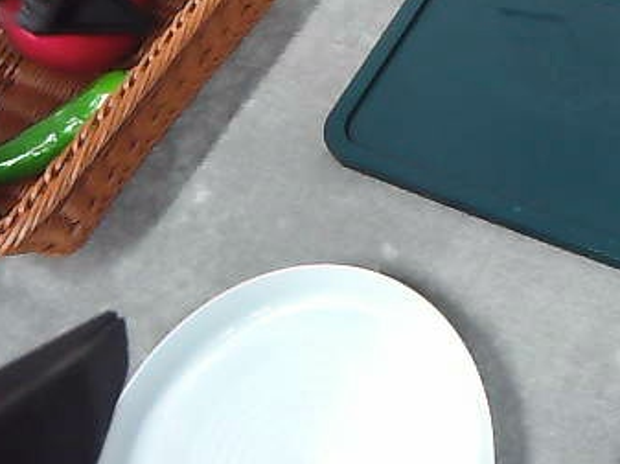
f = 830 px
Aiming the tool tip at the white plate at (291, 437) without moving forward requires 2.5 inches to the left and 7.3 inches down.
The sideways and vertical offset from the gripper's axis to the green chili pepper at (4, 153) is 9.5 inches to the left and 4.2 inches down.
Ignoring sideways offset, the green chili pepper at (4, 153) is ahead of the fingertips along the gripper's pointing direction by 13.1 inches.
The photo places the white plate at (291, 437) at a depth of 14.5 inches.
